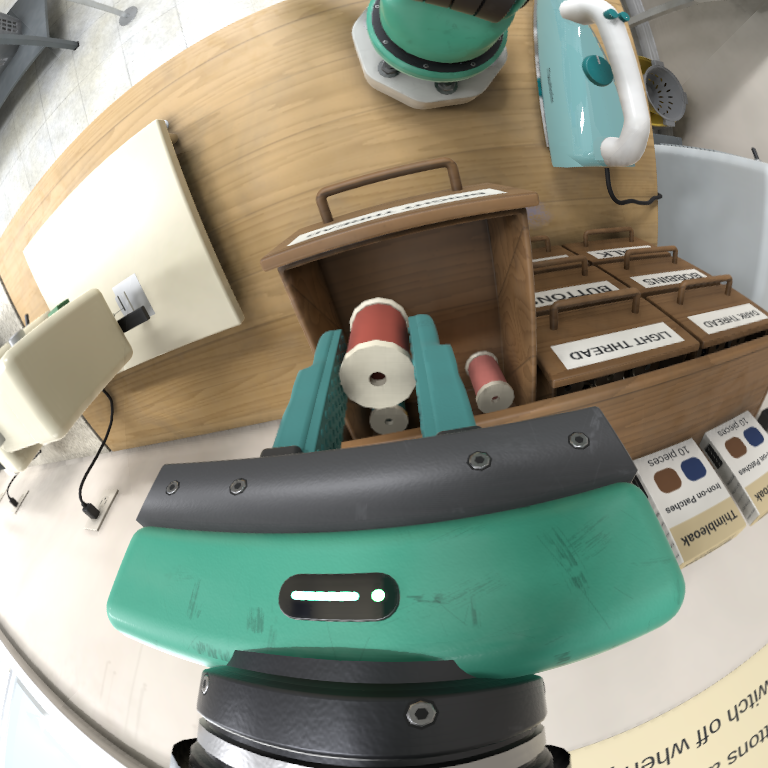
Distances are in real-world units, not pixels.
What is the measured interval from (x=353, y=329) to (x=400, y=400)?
0.039 m

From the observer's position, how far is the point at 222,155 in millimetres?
328

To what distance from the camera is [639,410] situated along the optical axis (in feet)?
0.627

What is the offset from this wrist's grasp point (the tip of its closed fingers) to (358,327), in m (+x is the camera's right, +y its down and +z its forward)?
(-0.009, -0.005, -0.011)

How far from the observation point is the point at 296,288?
0.176 meters

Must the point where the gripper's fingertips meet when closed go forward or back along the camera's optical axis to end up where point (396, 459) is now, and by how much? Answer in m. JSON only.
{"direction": "back", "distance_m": 0.088}

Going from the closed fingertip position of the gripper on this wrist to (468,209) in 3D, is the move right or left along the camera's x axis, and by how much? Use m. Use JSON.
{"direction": "right", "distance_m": 0.041}

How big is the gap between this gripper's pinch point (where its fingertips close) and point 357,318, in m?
0.015

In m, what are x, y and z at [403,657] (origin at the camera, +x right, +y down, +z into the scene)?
(0.003, 0.036, 0.033)

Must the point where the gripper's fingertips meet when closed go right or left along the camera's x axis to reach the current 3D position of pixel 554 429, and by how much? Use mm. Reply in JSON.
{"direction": "right", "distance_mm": 37}

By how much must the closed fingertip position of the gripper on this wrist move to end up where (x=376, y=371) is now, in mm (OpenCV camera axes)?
(-1, 15, -26)

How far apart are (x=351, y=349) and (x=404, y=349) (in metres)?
0.021

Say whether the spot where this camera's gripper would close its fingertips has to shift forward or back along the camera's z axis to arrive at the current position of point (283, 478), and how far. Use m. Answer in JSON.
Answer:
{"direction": "back", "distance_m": 0.087}

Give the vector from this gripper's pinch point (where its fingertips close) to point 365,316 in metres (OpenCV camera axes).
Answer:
(-0.006, -0.010, -0.006)

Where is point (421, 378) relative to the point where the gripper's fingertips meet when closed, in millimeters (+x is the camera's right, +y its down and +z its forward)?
(14, 18, -46)

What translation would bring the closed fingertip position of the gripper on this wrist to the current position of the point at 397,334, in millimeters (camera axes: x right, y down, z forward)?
(8, -1, -17)

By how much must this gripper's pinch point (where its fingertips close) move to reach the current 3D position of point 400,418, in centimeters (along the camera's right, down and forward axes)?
(1.5, 4.6, 10.2)

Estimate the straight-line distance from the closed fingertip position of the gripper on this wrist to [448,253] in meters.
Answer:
0.115

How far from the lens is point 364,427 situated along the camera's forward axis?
26.2 centimetres

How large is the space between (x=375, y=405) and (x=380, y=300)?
0.172 ft
